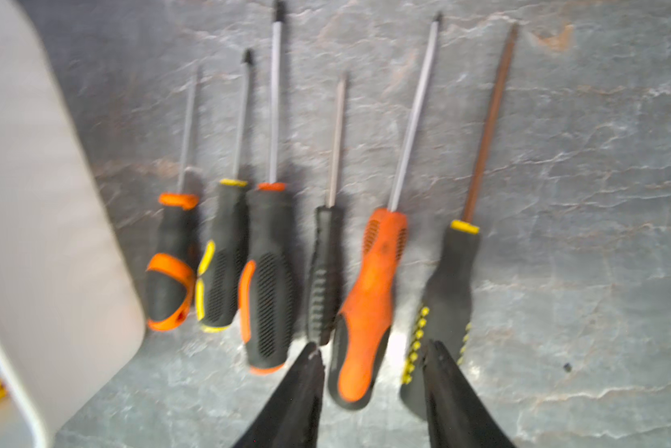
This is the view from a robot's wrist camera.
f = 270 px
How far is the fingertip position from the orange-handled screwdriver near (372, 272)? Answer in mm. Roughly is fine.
49
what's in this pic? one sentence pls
Six screwdrivers with dark and orange or yellow-accented handles lie in a row on a grey stone-like surface, with part of a white container at the left and dark gripper fingers at the bottom.
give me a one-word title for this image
Screwdrivers
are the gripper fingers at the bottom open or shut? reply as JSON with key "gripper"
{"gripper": "open"}
